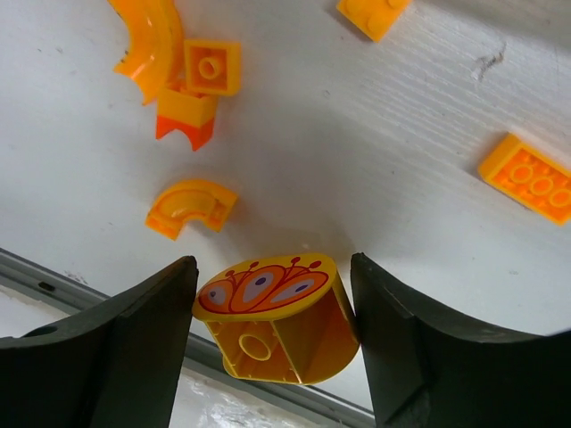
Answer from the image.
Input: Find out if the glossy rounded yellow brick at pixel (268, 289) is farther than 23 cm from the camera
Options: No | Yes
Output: No
